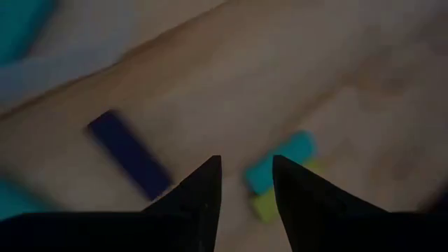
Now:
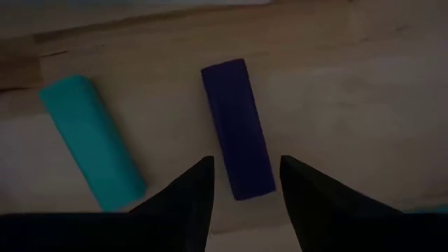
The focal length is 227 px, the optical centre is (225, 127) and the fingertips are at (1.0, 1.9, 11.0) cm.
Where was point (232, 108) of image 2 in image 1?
[118, 143]
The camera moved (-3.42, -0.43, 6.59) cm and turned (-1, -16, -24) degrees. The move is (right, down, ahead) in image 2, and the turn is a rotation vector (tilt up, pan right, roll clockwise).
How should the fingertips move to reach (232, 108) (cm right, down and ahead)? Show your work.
Same point in image 1: (118, 143)
Lens distortion: small
Corrected for the turn = (118, 143) rotated by (1, 16, 24) degrees = (190, 109)
Disparity in x = 190 - 232 = -42 px
Pixels from centre = 190 - 225 = -35 px
Depth = (focal length * move right - pixels from centre * move ahead) / disparity = (227 * (-3.42) - (-35) * 6.59) / (-42) = (-776.34 - (-230.65)) / (-42) = -545.69 / (-42) = 13.0 cm
Right of the camera = (x - centre x) * depth / focal length = (232 - 225) * 13.0 / 227 = 0.4 cm
Down from the camera = (y - centre y) * depth / focal length = (108 - 127) * 13.0 / 227 = -1.1 cm
From the fingertips = (right, down, depth) - fingertips = (0.4, -1.1, 13.0) - (1.0, 1.9, 11.0) = (-0.6, -3.0, 2.0) cm
Between the fingers? no
